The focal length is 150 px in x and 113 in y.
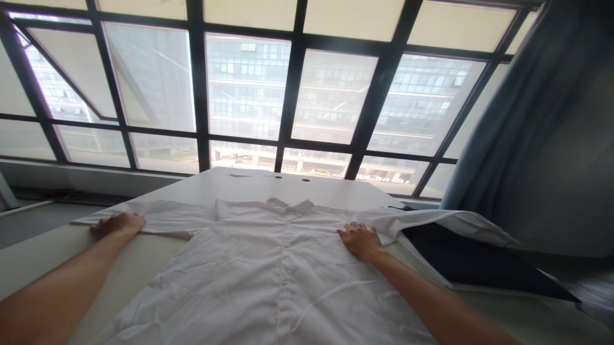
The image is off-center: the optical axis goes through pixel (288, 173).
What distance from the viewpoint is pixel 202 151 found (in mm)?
1682

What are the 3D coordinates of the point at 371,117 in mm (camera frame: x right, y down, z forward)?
(794, -718, 1474)

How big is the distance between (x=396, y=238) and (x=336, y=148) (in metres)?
1.245

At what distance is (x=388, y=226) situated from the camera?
0.519 metres

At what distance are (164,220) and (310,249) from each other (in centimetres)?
44.4

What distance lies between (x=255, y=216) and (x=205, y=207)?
7.59 inches

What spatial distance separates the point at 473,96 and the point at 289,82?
70.66 inches

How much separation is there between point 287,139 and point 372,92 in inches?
37.83

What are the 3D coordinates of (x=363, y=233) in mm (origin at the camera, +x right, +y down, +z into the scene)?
(203, 214, 419)

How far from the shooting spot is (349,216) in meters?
0.579

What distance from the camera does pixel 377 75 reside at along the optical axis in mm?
1393

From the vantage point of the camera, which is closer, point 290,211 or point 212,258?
point 212,258

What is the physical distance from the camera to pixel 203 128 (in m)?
1.514

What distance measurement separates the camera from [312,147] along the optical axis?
1.528 metres

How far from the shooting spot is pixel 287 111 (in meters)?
1.449

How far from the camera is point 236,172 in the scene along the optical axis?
110.0 centimetres

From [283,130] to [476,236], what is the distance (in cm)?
146.5

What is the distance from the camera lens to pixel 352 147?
5.106 feet

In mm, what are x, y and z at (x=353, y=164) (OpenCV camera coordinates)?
(710, -132, 1678)
